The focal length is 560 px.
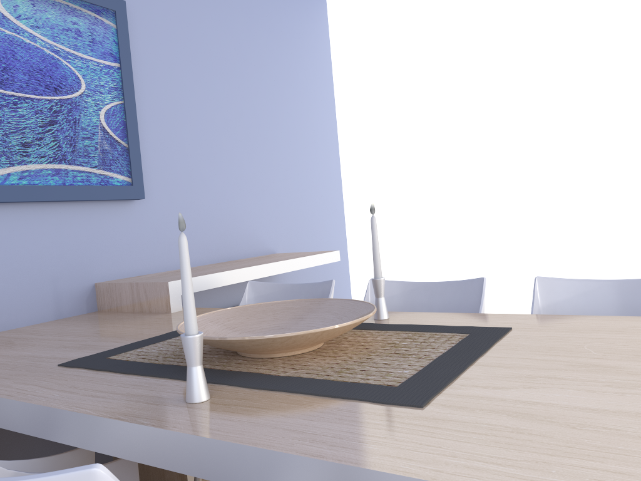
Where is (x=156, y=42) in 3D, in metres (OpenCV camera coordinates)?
(-0.81, -0.98, 2.75)

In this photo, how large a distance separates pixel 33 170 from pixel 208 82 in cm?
120

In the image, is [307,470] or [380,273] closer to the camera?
[307,470]

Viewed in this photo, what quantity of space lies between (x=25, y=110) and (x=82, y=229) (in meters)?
0.53

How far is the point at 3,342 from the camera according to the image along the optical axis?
1.82m

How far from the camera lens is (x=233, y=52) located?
3.24m

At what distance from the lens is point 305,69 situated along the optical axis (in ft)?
12.7

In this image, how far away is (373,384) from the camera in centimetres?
102

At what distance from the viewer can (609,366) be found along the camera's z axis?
1.01m

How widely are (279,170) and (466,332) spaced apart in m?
2.37

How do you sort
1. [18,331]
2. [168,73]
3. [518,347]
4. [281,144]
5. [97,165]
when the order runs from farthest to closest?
[281,144] > [168,73] > [97,165] > [18,331] > [518,347]

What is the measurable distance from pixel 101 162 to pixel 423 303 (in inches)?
57.9

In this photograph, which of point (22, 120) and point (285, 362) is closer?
point (285, 362)

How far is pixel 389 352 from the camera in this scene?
1243 millimetres

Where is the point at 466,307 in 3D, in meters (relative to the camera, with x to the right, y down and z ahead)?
(0.50, 0.23, 1.89)

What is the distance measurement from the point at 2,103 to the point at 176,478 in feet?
5.18

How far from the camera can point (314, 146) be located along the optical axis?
3.91 m

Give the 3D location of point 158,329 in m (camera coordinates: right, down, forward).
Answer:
(-0.53, 0.29, 1.82)

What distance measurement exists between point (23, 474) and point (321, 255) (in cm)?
220

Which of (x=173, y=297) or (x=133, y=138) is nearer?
(x=173, y=297)

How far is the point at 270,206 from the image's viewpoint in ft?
11.3

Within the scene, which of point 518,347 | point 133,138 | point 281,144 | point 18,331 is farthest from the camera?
point 281,144

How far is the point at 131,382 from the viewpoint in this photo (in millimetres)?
1190
